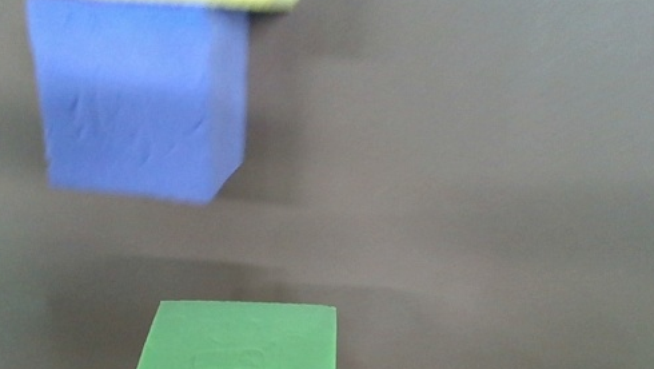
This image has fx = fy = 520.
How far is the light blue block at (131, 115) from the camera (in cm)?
16.1
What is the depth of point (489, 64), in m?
0.192
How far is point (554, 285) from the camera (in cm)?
22.0
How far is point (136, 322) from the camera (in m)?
0.264
